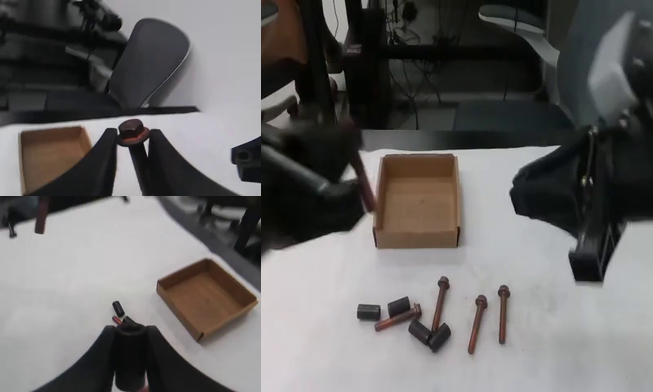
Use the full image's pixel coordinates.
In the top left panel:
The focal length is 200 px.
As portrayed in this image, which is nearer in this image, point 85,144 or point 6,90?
point 85,144

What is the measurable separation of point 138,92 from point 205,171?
57.1 cm

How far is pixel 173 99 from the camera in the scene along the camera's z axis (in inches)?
43.18

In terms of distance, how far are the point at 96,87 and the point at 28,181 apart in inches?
64.80

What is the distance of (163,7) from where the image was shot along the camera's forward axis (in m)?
1.179

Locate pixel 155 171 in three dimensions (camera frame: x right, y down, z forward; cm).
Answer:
(1.2, 3.8, 9.5)

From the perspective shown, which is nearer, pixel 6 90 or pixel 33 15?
pixel 33 15

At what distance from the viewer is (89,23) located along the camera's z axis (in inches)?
50.07

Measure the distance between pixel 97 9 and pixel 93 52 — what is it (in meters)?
0.269

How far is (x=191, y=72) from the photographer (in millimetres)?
999

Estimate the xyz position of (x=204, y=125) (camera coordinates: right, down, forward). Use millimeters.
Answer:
(300, 149, 828)

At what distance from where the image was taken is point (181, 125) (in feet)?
2.537

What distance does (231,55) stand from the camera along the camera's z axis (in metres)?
0.835

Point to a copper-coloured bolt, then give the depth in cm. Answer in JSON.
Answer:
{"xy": [131, 129], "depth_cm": 11.0}

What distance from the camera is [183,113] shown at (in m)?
0.867

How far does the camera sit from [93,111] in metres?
0.680

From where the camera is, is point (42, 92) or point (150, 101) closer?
point (150, 101)

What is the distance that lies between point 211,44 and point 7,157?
856 mm
